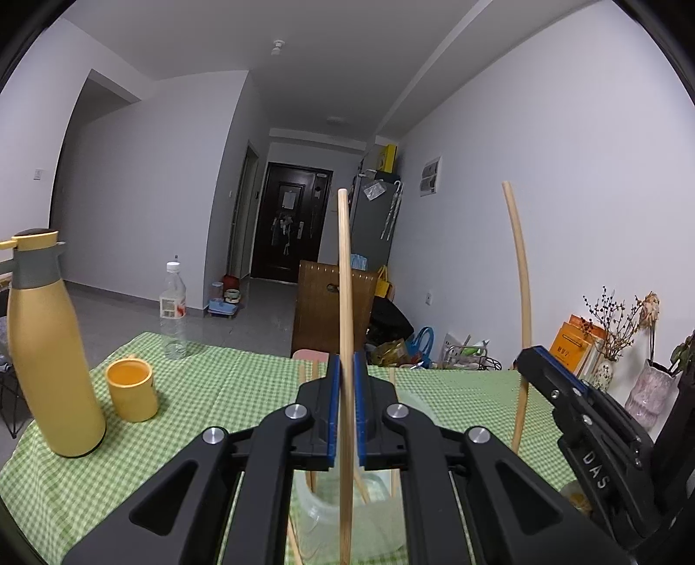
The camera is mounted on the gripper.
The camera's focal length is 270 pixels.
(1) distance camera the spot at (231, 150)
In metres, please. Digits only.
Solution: 2.40
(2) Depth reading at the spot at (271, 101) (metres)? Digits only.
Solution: 2.77
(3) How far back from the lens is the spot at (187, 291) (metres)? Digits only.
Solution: 2.46
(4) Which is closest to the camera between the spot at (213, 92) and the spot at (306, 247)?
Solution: spot at (213, 92)
